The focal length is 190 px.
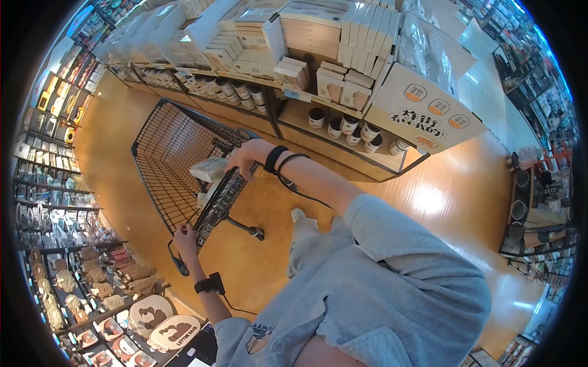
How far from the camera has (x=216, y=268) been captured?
1645 millimetres

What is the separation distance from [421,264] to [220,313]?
0.497m

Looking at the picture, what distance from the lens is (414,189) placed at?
57.71 inches

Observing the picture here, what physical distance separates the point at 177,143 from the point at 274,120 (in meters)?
0.752

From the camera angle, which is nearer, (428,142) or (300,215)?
(428,142)

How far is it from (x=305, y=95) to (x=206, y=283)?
839 millimetres

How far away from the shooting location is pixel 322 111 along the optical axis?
40.47 inches

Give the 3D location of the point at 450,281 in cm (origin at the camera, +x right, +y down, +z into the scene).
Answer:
(16.4, 10.3, 13.3)

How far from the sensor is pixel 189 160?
3.910ft

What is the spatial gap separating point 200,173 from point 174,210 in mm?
263

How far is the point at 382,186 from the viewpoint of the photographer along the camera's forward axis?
1484 mm

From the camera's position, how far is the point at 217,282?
1.558 ft

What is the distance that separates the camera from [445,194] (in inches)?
55.86

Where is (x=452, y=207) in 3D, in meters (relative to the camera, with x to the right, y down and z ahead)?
(1.532, 0.218, 1.414)

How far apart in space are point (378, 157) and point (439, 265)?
1.073m

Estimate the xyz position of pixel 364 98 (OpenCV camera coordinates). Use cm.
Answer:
(24.8, -33.1, 62.8)

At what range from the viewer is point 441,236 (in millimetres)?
1393

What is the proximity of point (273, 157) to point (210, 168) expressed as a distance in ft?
2.281

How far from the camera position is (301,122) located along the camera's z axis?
3.811 ft
